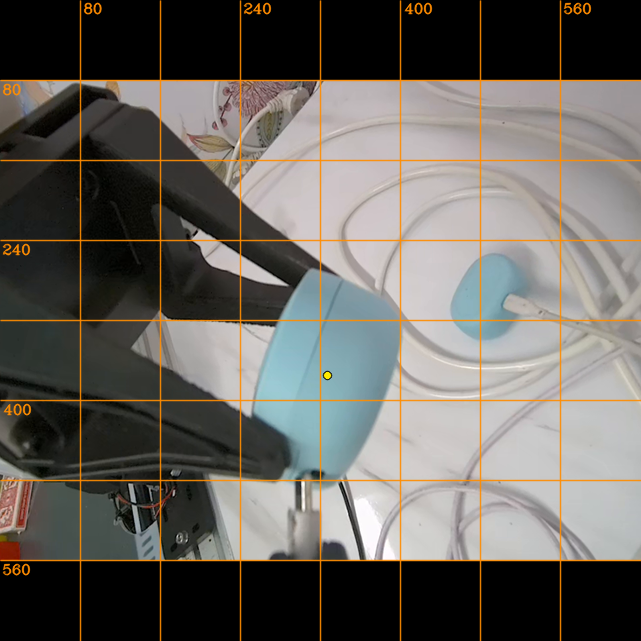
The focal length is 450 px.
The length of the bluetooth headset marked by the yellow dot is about 4.2 centimetres.
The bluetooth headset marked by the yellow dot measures 2.6 centimetres across.
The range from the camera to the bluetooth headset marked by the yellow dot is 9.0 centimetres.
